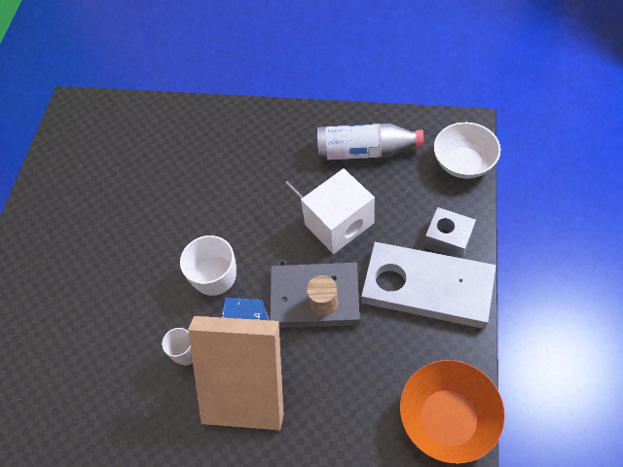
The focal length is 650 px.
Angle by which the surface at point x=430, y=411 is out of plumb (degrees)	90
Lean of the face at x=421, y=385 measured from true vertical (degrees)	36
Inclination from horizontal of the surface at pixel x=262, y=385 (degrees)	60
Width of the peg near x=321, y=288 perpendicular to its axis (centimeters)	4.6
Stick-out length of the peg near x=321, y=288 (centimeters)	5.2
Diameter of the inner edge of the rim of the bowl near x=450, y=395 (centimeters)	14.3
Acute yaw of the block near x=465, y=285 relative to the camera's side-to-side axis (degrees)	15
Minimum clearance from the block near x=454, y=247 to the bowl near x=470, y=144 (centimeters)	7.6
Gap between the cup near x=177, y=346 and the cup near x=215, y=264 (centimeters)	7.8
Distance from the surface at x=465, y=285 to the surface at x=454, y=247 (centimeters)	6.7
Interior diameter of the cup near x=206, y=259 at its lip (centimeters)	8.2
